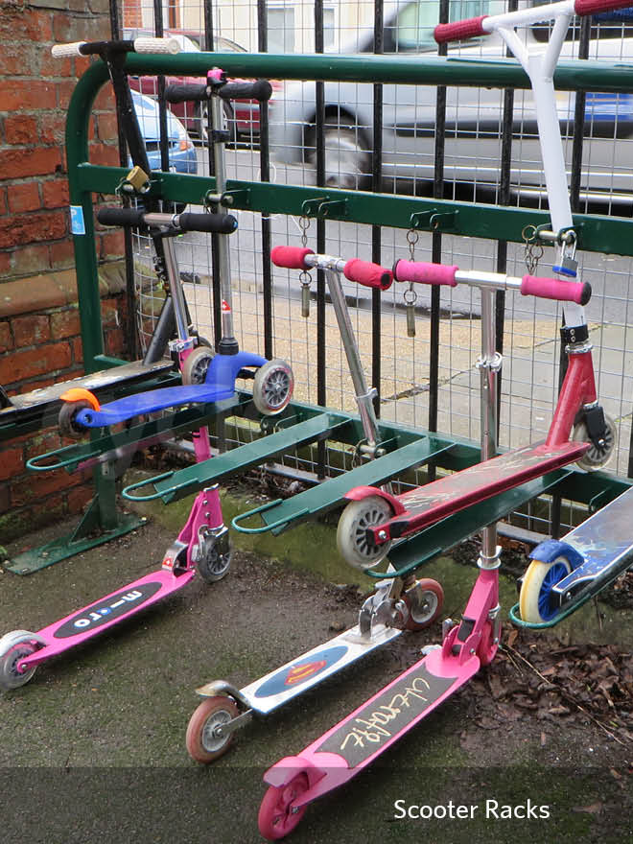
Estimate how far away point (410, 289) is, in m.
2.526
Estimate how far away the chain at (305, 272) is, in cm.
266.8
